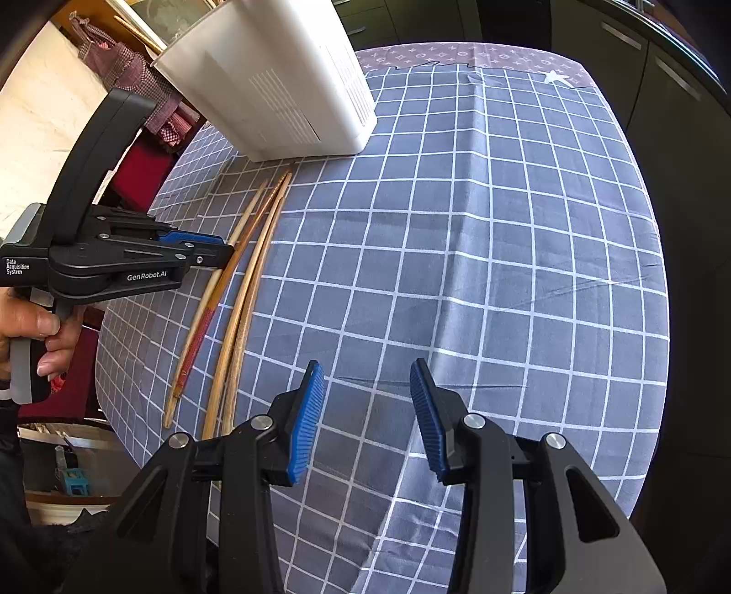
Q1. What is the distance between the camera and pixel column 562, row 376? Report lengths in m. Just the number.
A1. 0.113

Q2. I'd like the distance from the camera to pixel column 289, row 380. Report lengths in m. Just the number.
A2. 0.161

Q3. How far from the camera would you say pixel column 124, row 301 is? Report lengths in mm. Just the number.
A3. 274

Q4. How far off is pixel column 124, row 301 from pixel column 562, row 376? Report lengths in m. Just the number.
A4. 0.449

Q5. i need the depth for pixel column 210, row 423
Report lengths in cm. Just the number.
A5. 16.7

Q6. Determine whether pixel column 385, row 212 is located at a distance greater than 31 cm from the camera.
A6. no

